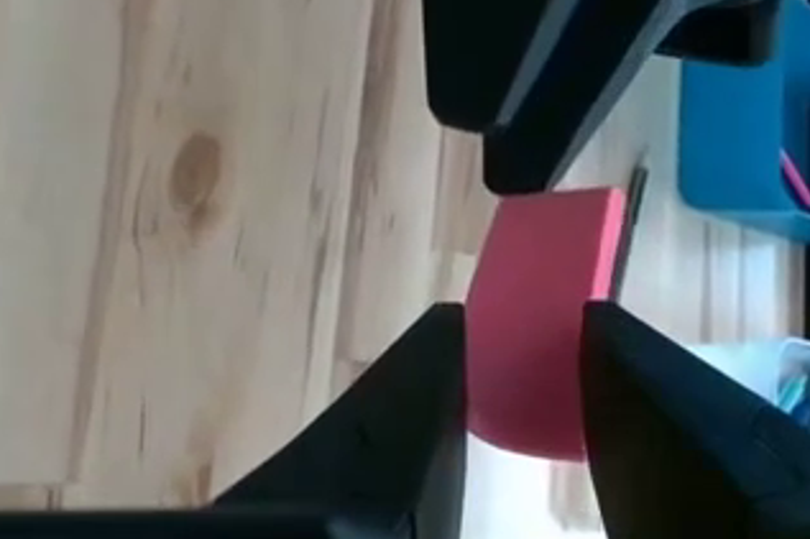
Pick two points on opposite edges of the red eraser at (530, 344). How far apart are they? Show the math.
True span ≈ 3.5 cm
Opposite edges: (513, 450), (556, 193)
Span in the image = sqrt((556 - 513)^2 + (450 - 193)^2) = 261 px
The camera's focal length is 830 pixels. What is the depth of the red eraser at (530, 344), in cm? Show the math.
Depth = focal length * true span / span in the image = 830 * 3.5 / 261 = 11.1 cm
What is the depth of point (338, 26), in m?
0.329
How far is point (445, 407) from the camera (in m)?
0.076
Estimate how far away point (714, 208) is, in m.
0.476
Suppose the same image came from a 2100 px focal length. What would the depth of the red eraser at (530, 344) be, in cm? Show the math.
Depth = focal length * true span / span in the image = 2100 * 3.5 / 261 = 28.2 cm
